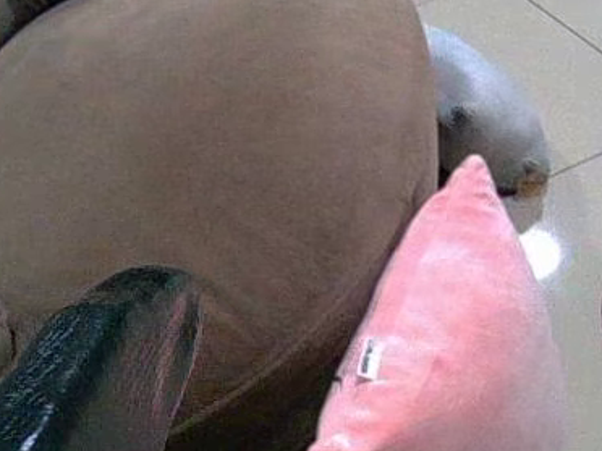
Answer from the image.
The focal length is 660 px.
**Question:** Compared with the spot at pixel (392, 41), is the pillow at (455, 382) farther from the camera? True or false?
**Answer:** False.

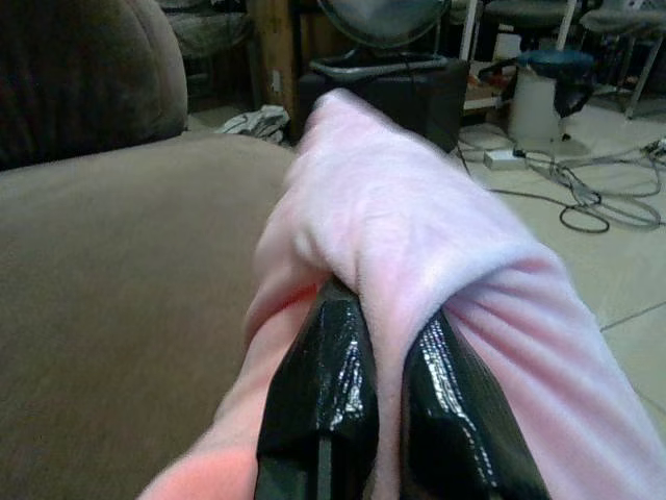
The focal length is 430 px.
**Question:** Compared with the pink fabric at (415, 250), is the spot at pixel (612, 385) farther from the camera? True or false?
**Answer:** True.

